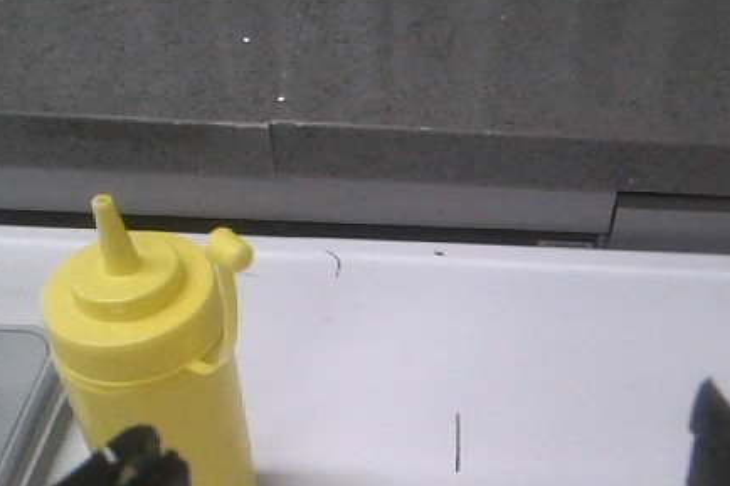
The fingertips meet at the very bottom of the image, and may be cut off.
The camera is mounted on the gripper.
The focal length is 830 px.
Prompt: Which way should I jog the tool to line it up with the bottle at pixel (x=142, y=305), left or right?
Response: left

Prompt: Quick check: fingertips to the bottle at pixel (x=142, y=305), along the approach axis, how far? In millimeters, please. A rough figure will do. Number only.
Response: 154

